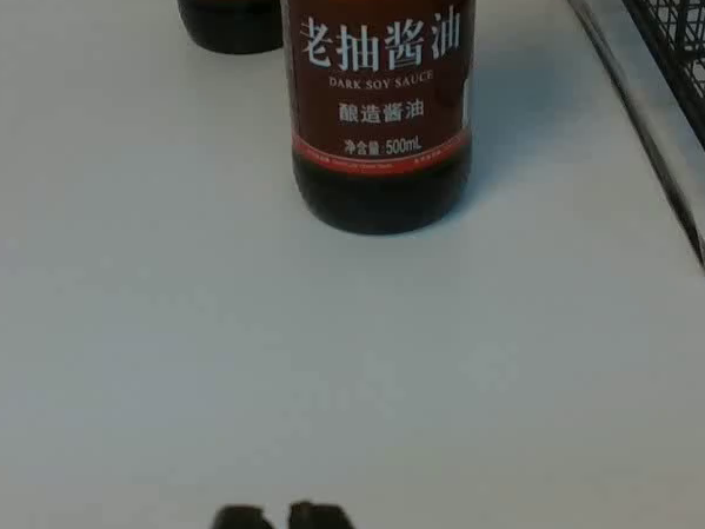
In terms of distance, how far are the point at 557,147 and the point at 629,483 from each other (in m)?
0.165

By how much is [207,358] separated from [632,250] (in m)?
0.150

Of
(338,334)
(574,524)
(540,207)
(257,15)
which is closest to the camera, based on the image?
(574,524)

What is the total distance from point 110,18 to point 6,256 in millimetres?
187

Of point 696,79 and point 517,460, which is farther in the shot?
point 696,79

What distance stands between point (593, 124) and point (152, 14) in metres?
0.227

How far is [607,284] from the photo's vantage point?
14.16 inches

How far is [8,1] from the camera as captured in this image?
55.0cm

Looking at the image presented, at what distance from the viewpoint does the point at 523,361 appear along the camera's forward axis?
33.4 cm

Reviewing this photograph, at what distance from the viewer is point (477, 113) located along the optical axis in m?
0.445

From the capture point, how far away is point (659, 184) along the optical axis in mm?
401

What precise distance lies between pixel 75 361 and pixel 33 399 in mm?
20

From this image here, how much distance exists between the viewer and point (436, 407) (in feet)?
1.051

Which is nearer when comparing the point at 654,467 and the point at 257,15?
the point at 654,467

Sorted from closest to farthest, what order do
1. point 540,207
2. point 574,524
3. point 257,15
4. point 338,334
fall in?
point 574,524 < point 338,334 < point 540,207 < point 257,15

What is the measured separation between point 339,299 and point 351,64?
0.254ft

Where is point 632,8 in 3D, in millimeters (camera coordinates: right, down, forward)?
(102, -94, 409)

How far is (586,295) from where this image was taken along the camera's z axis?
356 millimetres

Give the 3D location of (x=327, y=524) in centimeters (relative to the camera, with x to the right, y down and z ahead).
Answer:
(-0.3, 2.7, 10.8)

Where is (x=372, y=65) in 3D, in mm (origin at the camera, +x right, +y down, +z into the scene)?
(6, -62, 338)

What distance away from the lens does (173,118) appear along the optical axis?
454mm

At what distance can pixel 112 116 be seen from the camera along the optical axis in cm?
45.9

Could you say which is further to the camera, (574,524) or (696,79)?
(696,79)
